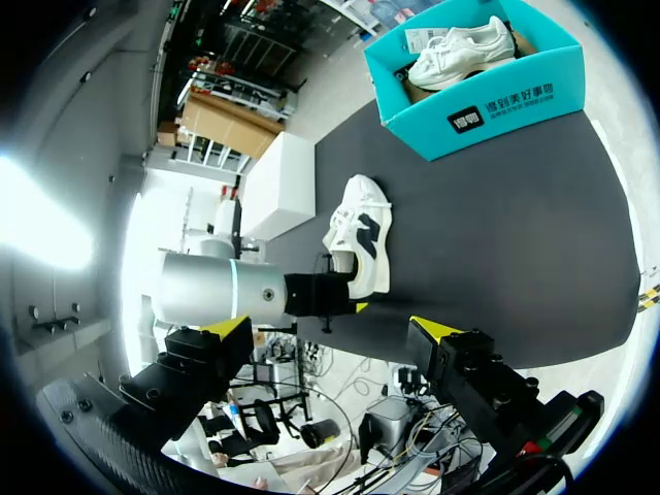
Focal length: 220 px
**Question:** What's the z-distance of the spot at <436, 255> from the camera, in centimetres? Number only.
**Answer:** 37.5

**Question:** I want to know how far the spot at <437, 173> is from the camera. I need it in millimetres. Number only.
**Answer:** 388

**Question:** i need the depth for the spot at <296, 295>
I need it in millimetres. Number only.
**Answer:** 317

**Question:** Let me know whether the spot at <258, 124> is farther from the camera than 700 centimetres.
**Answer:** no

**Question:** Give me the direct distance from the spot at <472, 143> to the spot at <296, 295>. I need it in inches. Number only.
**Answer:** 16.5

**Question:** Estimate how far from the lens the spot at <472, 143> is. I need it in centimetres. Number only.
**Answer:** 32.1

